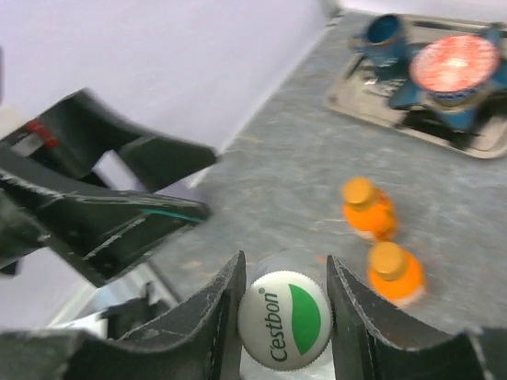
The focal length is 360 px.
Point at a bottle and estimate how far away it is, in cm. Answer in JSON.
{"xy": [369, 210], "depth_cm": 46.3}
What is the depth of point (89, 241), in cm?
22.4
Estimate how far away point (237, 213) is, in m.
0.68
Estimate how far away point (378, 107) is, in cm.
65.3
